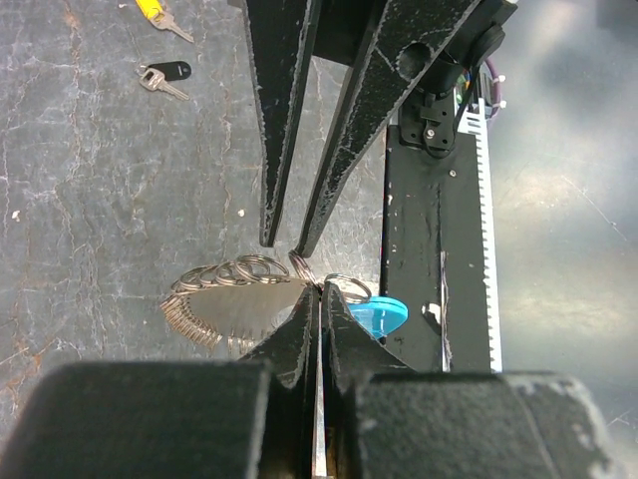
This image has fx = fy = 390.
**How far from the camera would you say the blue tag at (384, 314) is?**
It's 188 mm away.

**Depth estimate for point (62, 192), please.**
That's 368 mm.

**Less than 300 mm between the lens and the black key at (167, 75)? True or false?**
False.

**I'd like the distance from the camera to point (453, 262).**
Roughly 424 mm.

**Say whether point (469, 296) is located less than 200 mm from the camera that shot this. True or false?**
False.

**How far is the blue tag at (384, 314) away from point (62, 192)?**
Just about 341 mm.

